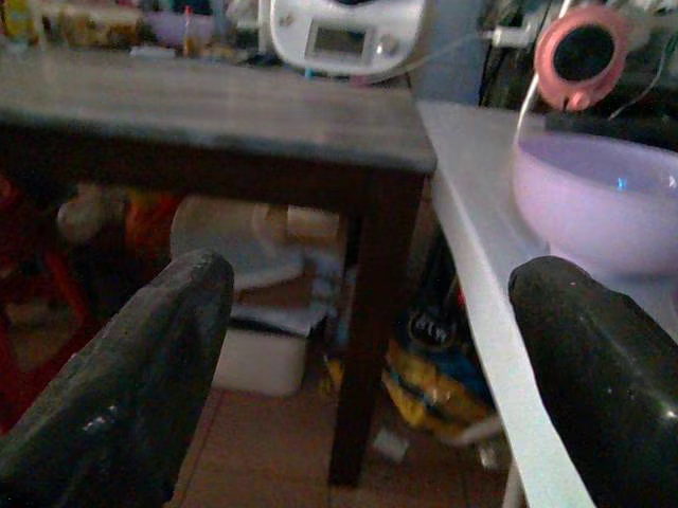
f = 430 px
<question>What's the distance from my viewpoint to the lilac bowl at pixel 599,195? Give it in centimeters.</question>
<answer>22.6 centimeters</answer>
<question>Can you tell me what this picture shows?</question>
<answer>A blurry view between two dark gripper fingers shows a cluttered room with a wooden-legged table, a white surface holding a light purple bowl, and assorted items stored underneath on a tiled floor.</answer>
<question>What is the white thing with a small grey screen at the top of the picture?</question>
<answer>An electronic device with a display, possibly a kitchen scale</answer>
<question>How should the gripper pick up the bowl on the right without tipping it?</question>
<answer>Grasp it gently by the rim and keep it level while lifting, in case there is something inside.</answer>
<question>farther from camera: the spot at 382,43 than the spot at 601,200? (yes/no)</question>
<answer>Yes</answer>
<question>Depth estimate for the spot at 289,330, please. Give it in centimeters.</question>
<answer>89.0 centimeters</answer>
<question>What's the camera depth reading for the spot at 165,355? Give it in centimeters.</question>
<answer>6.6 centimeters</answer>
